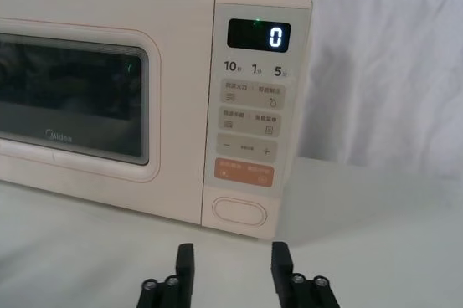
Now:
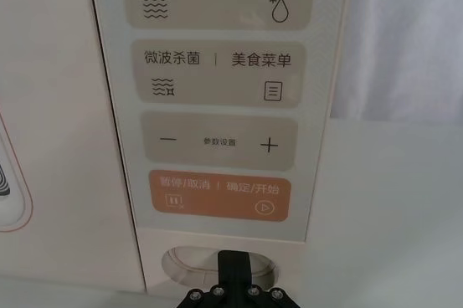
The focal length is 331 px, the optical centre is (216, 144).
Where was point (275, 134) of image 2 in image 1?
[268, 147]
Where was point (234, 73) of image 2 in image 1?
[255, 122]
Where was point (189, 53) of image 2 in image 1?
[240, 113]
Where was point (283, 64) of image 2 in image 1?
[273, 121]
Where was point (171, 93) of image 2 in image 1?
[231, 126]
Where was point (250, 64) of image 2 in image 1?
[261, 119]
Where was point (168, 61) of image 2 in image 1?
[232, 115]
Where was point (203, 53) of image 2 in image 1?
[245, 113]
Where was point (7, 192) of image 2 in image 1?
[146, 164]
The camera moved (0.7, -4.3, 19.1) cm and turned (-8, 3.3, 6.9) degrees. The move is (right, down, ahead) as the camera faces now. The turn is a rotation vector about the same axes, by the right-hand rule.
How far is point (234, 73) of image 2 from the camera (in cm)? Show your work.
In image 1: (255, 122)
Lens distortion: small
With the camera's turn undone = (255, 122) rotated by (8, -3.3, -6.9) degrees = (231, 72)
Parallax in x = 231 − 234 = -3 px, too small to triangulate
Estimated depth ≈ 11.2 cm
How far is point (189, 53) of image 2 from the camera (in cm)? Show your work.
In image 1: (240, 113)
Lens distortion: small
With the camera's turn undone = (240, 113) rotated by (8, -3.3, -6.9) degrees = (214, 64)
Parallax in x = 214 − 189 = 25 px
Pixels from centre = 214 − 216 = -2 px
Depth = (focal length × move right − pixels from centre × move ahead) ÷ parallax = (331 × 0.7 − (-2) × 19.1) ÷ 25 = (231.7 − (-38.2)) ÷ 25 = 269.9 ÷ 25 = 10.8 cm
